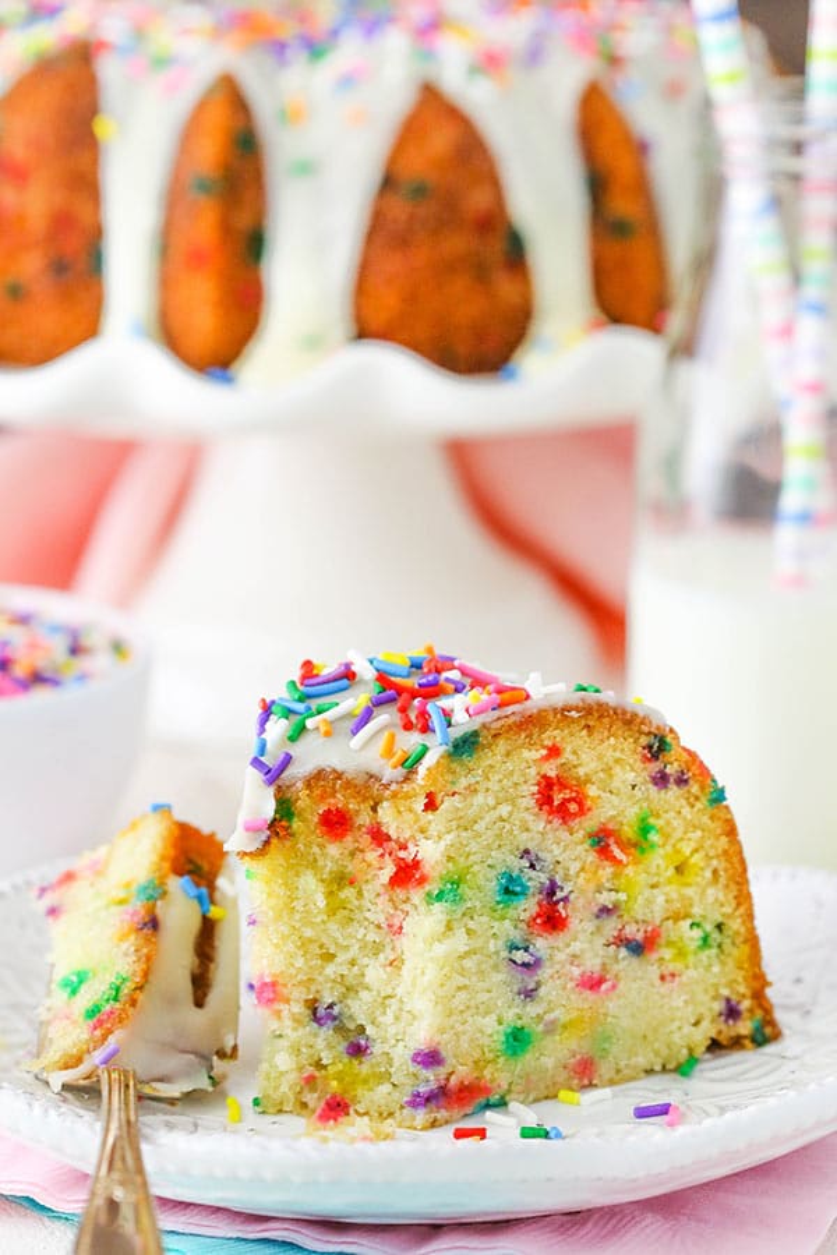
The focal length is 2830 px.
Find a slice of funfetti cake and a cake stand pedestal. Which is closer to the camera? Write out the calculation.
Slice of funfetti cake: at (141, 960), depth ≈ 48.0 cm
Cake stand pedestal: at (332, 575), depth ≈ 77.7 cm
Compare the depths: 48.0 < 77.7
Answer: slice of funfetti cake
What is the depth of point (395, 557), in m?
0.78
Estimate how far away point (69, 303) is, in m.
0.70
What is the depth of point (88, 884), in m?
0.52
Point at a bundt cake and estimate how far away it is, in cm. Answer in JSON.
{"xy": [481, 893], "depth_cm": 47.5}
